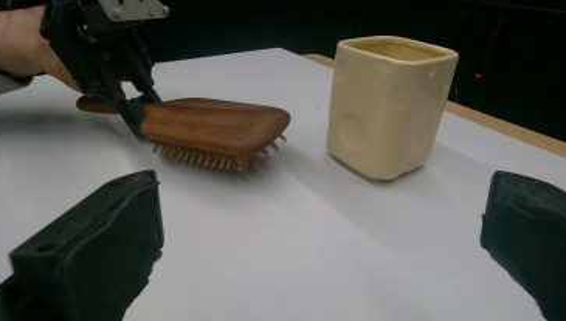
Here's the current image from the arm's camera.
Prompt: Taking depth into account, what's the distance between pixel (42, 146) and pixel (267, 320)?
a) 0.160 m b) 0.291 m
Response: b)

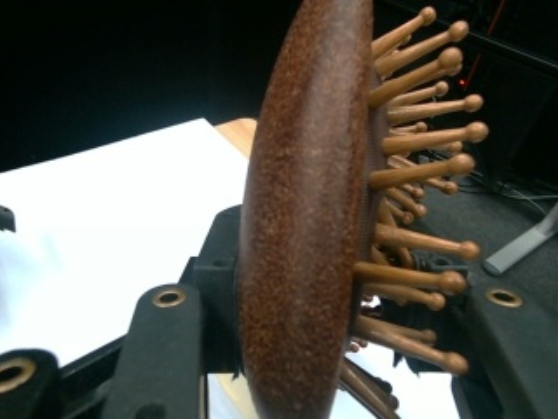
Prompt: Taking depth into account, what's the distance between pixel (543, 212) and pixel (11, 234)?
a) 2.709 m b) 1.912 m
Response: b)

